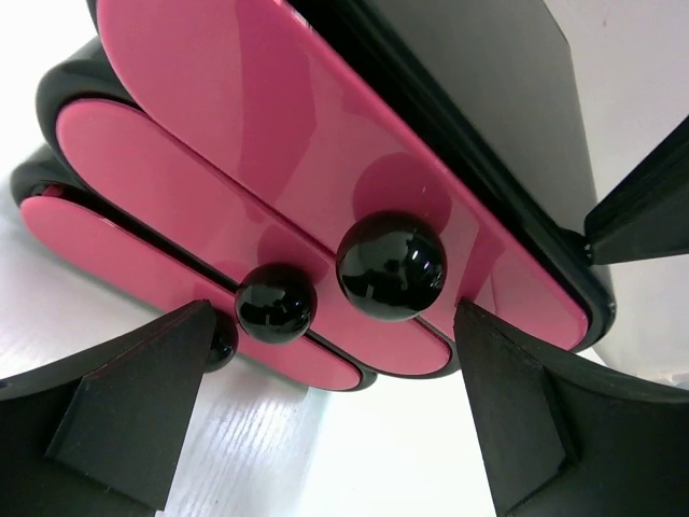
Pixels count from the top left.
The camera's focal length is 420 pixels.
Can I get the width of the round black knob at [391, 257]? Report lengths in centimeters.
2.9 centimeters

